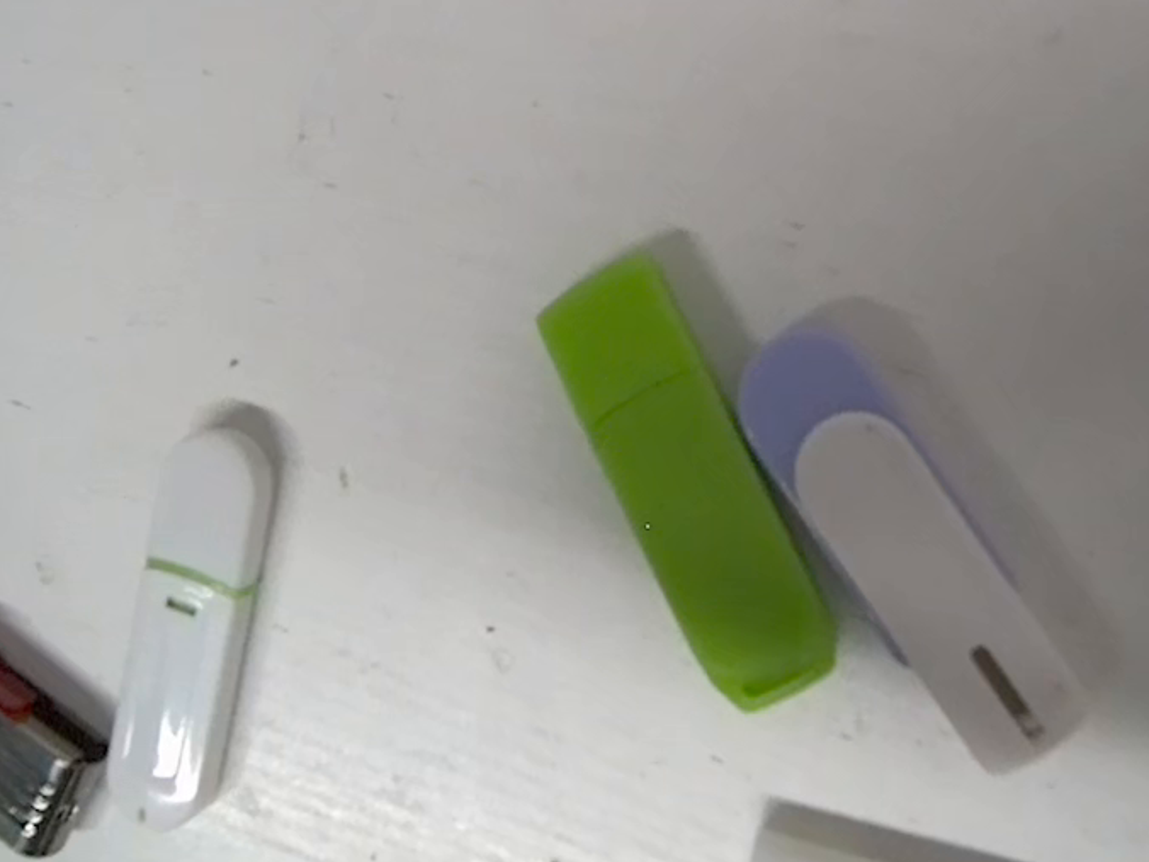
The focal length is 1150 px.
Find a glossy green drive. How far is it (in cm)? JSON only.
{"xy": [633, 368], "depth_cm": 15.1}
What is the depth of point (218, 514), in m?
0.168
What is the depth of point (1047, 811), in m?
0.151
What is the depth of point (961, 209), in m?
0.148
